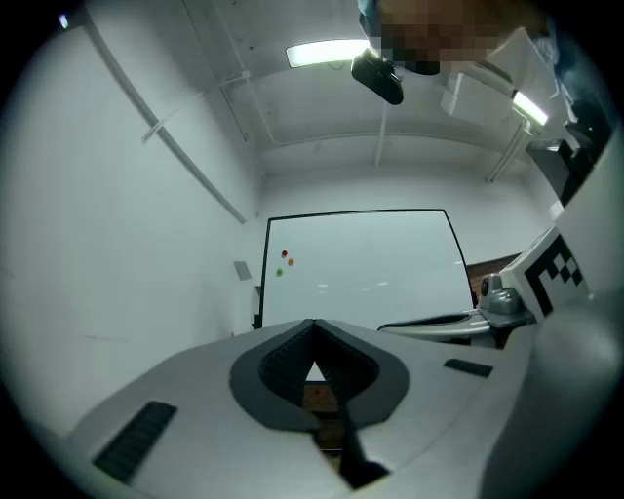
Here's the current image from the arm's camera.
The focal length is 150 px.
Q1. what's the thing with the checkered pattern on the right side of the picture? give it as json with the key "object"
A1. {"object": "black and white square marker"}

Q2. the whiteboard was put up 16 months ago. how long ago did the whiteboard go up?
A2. 16 months ago

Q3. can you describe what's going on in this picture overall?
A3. it's a wide fisheye view from a gripper, with its grey body and black padded jaws filling the bottom. a mostly blank whiteboard with a few small coloured dots stands in a white room with lights on the ceiling. part of a person with a blurred-out face leans in at the top right.

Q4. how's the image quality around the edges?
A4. dark and heavily curved, fisheye style

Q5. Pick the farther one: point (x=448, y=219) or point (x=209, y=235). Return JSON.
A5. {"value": "point (x=209, y=235)"}

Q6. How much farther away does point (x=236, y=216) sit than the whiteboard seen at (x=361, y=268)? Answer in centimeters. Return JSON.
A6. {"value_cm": 76.4}

